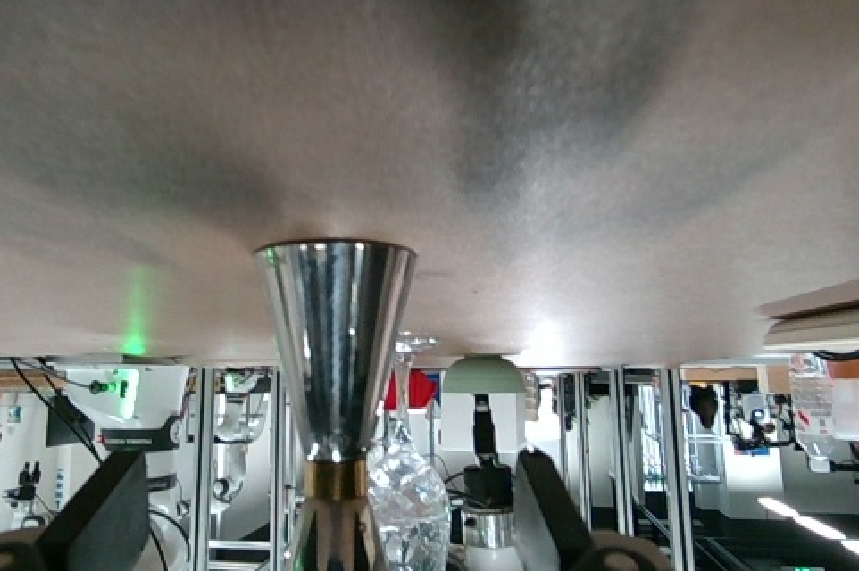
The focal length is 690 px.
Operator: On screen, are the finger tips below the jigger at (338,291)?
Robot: Yes.
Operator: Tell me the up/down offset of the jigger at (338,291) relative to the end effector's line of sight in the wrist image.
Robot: Roughly 5.0 centimetres up.
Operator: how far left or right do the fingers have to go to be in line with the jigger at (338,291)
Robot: Around 0.2 centimetres to the right.
